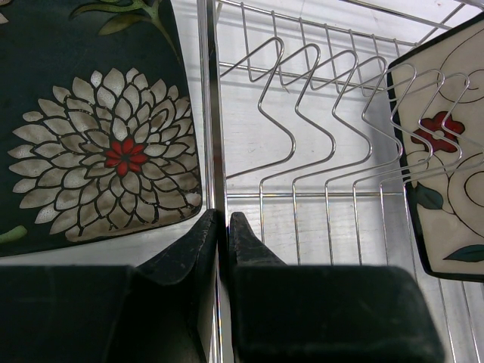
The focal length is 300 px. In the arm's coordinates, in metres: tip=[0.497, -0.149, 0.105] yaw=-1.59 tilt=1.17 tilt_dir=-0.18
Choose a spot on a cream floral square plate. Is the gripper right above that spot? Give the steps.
Cream floral square plate: pixel (444, 194)
Going straight down, the gripper lands at: (189, 232)
Offset right in the image ≈ 0.213 m
Offset up in the image ≈ 0.036 m
Image right, in the arm's axes = (cos(yaw), sin(yaw)) = (cos(-1.59), sin(-1.59)) = (-0.019, -1.000)
Image up, in the arm's axes = (-sin(yaw), cos(yaw)) = (1.000, -0.019)
Move = offset right × image right + offset up × image up = 0.213 × (-0.019, -1.000) + 0.036 × (1.000, -0.019) = (0.032, -0.214) m
New position = tip + move = (0.497, -0.149) + (0.032, -0.214) = (0.529, -0.363) m
Length of the move = √(0.032² + (-0.214)²) = 0.216 m
Lined up (within 0.02 m)? 0.216 ≥ 0.02, so no
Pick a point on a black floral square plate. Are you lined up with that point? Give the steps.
Black floral square plate: pixel (100, 159)
Going straight down, the gripper lands at: (189, 232)
Offset right in the image ≈ -0.068 m
Offset up in the image ≈ 0.049 m
Image right, in the arm's axes = (cos(yaw), sin(yaw)) = (cos(-1.59), sin(-1.59)) = (-0.019, -1.000)
Image up, in the arm's axes = (-sin(yaw), cos(yaw)) = (1.000, -0.019)
Move = offset right × image right + offset up × image up = -0.068 × (-0.019, -1.000) + 0.049 × (1.000, -0.019) = (0.050, 0.067) m
New position = tip + move = (0.497, -0.149) + (0.050, 0.067) = (0.547, -0.082) m
Length of the move = √(0.050² + 0.067²) = 0.084 m
Lined up (within 0.02 m)? 0.084 ≥ 0.02, so no
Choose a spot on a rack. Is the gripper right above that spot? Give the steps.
Rack: pixel (299, 82)
Going straight down, the gripper lands at: (189, 232)
Offset right in the image ≈ 0.105 m
Offset up in the image ≈ 0.153 m
Image right, in the arm's axes = (cos(yaw), sin(yaw)) = (cos(-1.59), sin(-1.59)) = (-0.019, -1.000)
Image up, in the arm's axes = (-sin(yaw), cos(yaw)) = (1.000, -0.019)
Move = offset right × image right + offset up × image up = 0.105 × (-0.019, -1.000) + 0.153 × (1.000, -0.019) = (0.151, -0.108) m
New position = tip + move = (0.497, -0.149) + (0.151, -0.108) = (0.648, -0.257) m
Length of the move = √(0.151² + (-0.108)²) = 0.186 m
Lined up (within 0.02 m)? 0.186 ≥ 0.02, so no
